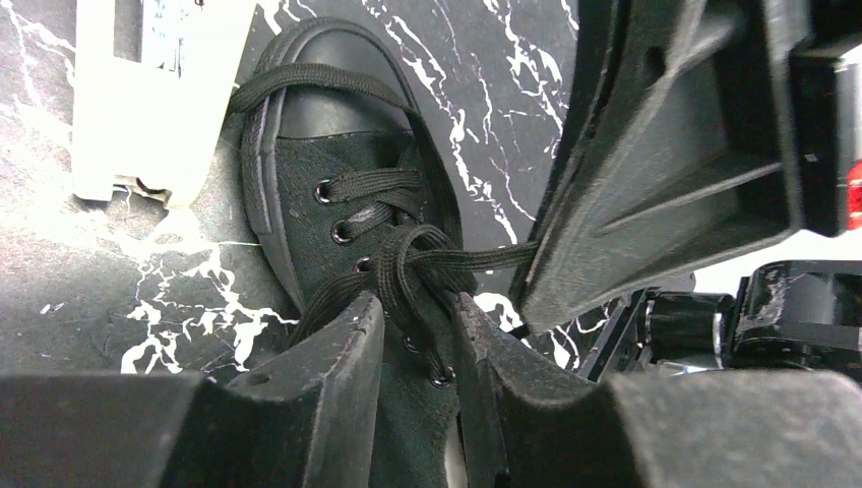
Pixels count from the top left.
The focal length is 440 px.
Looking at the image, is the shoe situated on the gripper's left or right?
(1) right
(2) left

(2)

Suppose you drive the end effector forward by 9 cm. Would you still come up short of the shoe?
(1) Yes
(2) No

(2)

